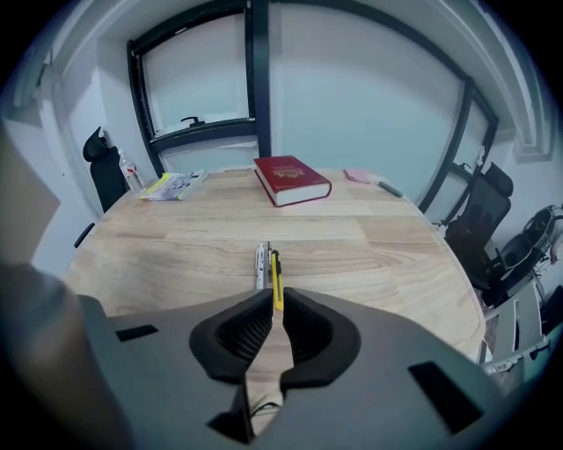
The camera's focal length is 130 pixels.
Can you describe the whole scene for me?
A gripper is held over a light wooden table with a thick red book, a packet, a pink item and some slim pen-like objects on it. Dark-framed windows with pale panes are behind the table. Black chairs stand on either side of it.
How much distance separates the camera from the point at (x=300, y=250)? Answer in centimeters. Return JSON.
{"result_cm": 25.2}
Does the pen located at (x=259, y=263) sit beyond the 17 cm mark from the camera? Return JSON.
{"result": true}
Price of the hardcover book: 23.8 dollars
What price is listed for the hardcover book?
23.8 dollars
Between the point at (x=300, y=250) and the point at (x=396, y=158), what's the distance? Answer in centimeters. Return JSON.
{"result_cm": 119.9}
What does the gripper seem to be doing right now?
It seems to be reaching toward the slim white and yellow items on the table, perhaps to pick one up.
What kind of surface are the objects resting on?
They are resting on a light wooden tabletop.
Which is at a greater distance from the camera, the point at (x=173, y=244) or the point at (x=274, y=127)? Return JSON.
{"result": "point at (x=274, y=127)"}
